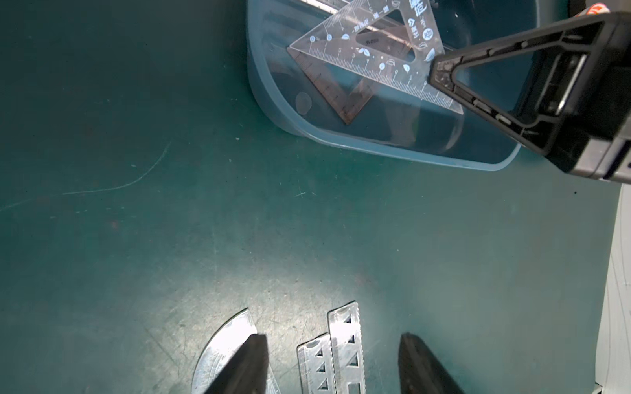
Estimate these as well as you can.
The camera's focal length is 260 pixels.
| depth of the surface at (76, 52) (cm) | 15.4 |
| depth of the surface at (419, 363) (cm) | 7.5 |
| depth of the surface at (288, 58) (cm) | 19.8 |
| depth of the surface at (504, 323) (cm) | 34.6 |
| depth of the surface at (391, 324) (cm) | 26.0 |
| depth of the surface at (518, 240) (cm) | 34.4 |
